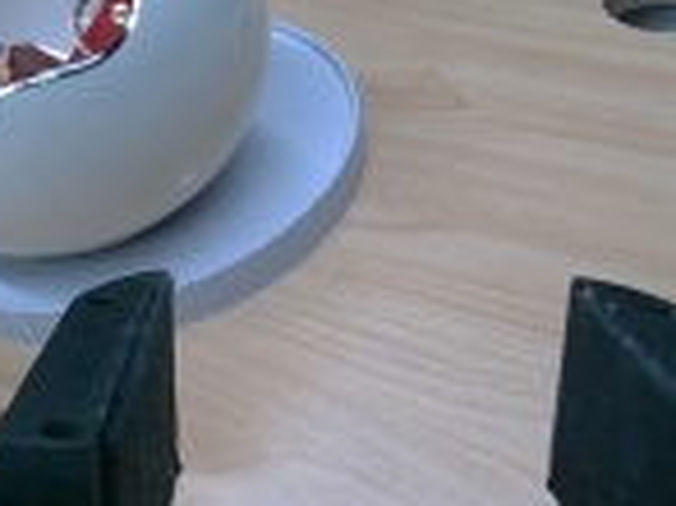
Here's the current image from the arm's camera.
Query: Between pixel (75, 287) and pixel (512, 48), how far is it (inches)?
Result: 7.5 inches.
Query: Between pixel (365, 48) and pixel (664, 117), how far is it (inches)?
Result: 4.7 inches.
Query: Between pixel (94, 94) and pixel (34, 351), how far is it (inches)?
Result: 3.7 inches.
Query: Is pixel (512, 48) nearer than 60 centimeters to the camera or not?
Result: Yes.
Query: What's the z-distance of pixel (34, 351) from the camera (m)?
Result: 0.302 meters.
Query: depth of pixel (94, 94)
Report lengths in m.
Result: 0.247 meters.
